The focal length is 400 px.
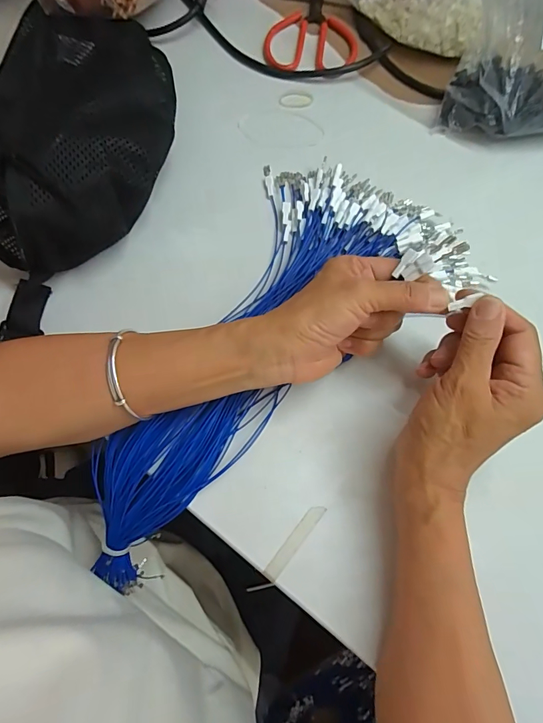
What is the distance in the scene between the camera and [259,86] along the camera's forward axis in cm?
39.8

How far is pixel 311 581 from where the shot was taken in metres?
0.277

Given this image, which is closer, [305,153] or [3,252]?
[3,252]

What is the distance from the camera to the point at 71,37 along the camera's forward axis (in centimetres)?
34.5

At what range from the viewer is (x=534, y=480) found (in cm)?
29.3

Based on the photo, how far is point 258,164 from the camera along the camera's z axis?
372 millimetres

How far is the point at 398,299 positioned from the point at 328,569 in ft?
0.629

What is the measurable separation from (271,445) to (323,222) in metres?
0.191

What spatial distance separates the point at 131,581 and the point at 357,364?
0.253 metres

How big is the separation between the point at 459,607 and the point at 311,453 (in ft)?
0.421

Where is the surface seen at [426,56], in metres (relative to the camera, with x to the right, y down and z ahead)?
(0.156, -0.309, 0.399)

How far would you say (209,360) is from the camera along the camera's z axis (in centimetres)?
25.9

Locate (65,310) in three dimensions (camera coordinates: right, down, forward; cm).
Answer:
(-18.1, -4.5, 34.7)

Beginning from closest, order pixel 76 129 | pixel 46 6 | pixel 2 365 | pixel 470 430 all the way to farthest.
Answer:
1. pixel 470 430
2. pixel 2 365
3. pixel 76 129
4. pixel 46 6

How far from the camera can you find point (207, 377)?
0.265 meters

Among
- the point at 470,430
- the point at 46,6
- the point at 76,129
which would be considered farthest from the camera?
the point at 46,6

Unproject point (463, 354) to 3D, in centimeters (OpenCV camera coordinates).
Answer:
(11.4, -0.4, 23.4)

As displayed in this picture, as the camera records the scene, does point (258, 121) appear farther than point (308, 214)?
Yes

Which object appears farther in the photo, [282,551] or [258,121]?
[258,121]

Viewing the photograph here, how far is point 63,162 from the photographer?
28.2 cm

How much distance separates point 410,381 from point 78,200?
0.930ft

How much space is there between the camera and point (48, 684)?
0.185m

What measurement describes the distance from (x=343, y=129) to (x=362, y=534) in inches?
14.18
